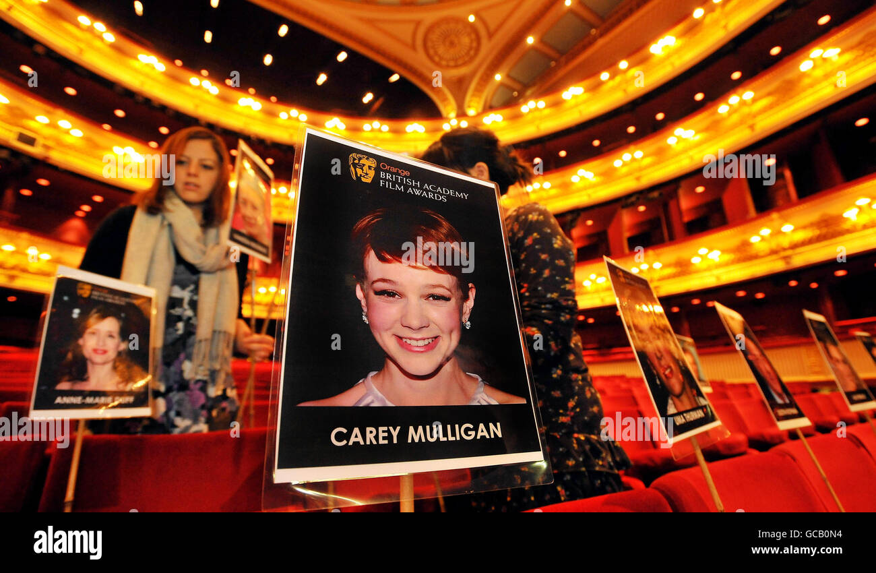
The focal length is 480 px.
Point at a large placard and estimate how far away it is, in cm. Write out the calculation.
Location: (397, 322)
Opposite edges: (376, 149), (418, 470)
Apparent size = √((418 − 376)² + (470 − 149)²) = 324 px
Actual size ≈ 41.1 cm
Depth = focal length × actual size ÷ apparent size = 480 × 41.1 ÷ 324 = 60.9 cm
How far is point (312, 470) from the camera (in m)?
0.495
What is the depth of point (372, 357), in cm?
57.5
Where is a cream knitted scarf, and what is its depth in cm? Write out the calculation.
Location: (211, 280)
Opposite edges: (167, 191), (228, 380)
Apparent size = √((228 − 167)² + (380 − 191)²) = 199 px
Actual size ≈ 53.5 cm
Depth = focal length × actual size ÷ apparent size = 480 × 53.5 ÷ 199 = 129.0 cm
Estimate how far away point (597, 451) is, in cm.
88.1
